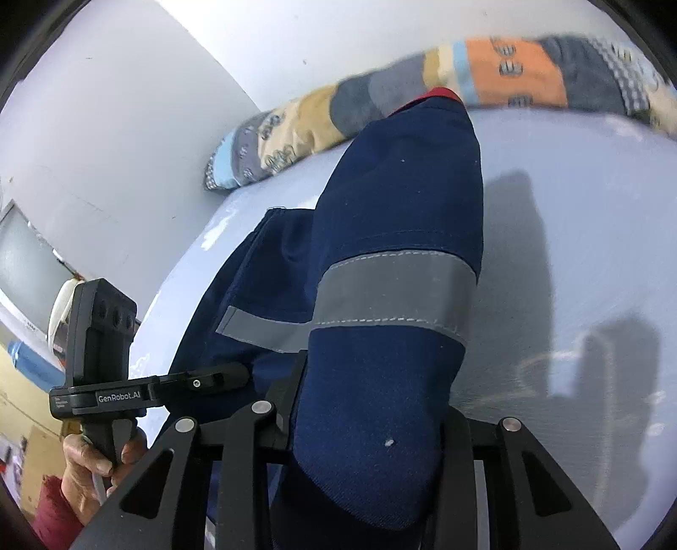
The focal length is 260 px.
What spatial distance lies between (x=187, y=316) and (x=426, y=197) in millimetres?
479

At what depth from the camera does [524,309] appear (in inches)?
5.85

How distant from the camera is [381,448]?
55 millimetres

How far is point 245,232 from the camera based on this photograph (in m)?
0.523

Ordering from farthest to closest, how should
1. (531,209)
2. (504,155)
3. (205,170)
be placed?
(205,170) → (504,155) → (531,209)

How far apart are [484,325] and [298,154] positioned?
0.617 m

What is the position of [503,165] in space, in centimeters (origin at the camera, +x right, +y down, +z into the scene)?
(18.9, -14.5, 24.3)

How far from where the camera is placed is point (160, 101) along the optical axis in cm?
60.0

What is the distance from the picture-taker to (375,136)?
134mm

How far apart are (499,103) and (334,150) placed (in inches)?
14.93

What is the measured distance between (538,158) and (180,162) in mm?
1019

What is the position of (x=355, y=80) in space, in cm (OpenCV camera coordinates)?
(2.6, -45.0, 43.6)

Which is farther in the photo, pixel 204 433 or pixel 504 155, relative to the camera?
pixel 504 155

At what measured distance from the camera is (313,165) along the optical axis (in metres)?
0.556

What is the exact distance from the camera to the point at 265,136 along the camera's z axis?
0.611 m

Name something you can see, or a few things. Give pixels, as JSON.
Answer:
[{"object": "patchwork quilt", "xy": [508, 76]}]

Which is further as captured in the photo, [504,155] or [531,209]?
[504,155]

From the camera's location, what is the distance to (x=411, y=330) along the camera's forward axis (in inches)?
2.90
